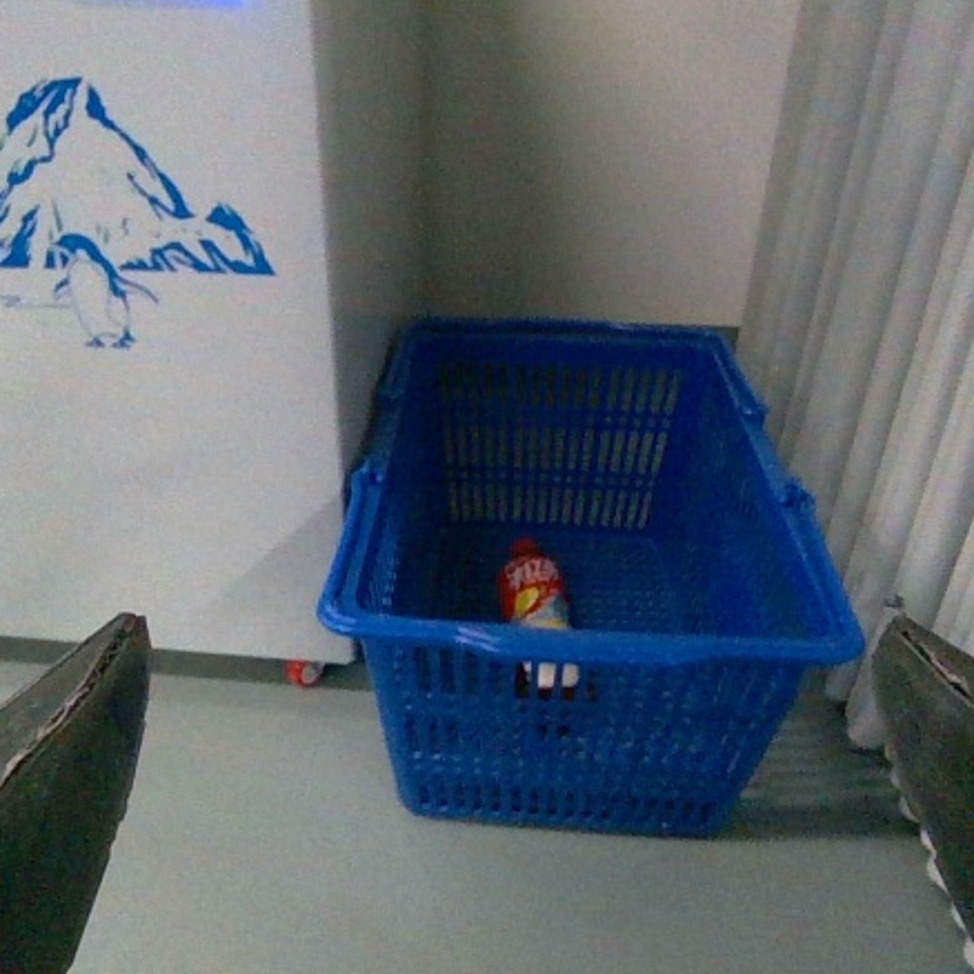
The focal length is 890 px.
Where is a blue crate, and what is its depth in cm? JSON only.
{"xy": [599, 741], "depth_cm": 65.0}
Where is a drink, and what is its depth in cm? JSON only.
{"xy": [537, 585], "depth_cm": 83.6}
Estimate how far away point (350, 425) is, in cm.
68.1
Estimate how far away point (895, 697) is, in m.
0.097
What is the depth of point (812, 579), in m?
0.570
